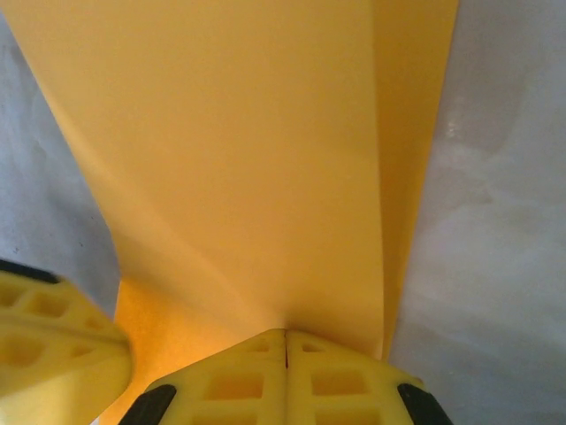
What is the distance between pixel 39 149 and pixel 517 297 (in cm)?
17.0

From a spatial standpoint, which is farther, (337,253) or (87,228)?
(87,228)

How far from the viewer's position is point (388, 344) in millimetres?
77

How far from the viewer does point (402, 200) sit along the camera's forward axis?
6.6cm

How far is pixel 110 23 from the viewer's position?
9.5cm

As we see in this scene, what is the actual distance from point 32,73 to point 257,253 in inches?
4.63

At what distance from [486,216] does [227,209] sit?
0.058m

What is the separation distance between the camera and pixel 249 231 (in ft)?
0.289

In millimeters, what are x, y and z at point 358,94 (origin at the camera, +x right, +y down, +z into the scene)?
(14, -22, 64)

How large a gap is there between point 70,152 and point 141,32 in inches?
2.56

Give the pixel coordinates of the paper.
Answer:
(239, 150)

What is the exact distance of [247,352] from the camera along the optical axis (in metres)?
0.077

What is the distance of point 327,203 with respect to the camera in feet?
0.243

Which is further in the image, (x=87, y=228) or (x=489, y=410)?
(x=87, y=228)

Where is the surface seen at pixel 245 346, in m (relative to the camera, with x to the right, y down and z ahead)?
(-0.009, 0.030, 0.080)

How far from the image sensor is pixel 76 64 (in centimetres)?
11.0

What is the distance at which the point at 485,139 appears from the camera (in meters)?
0.058

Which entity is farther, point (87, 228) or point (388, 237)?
point (87, 228)
